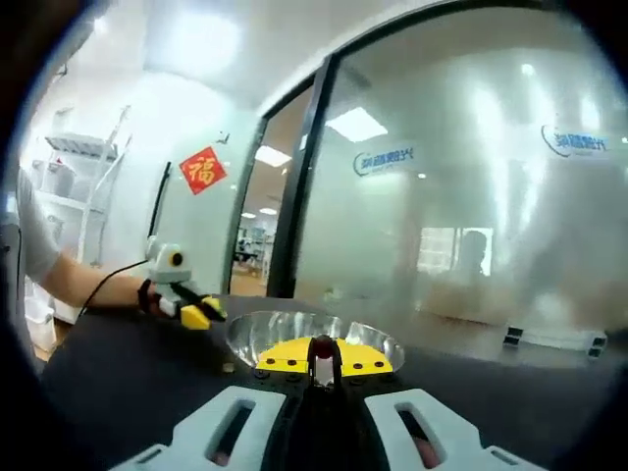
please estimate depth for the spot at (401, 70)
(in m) 0.614
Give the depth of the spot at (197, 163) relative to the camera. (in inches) 58.1
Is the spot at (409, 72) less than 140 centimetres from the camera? Yes
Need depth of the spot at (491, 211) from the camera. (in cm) 39.0
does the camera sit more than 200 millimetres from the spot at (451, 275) Yes
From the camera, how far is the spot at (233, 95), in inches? 62.0
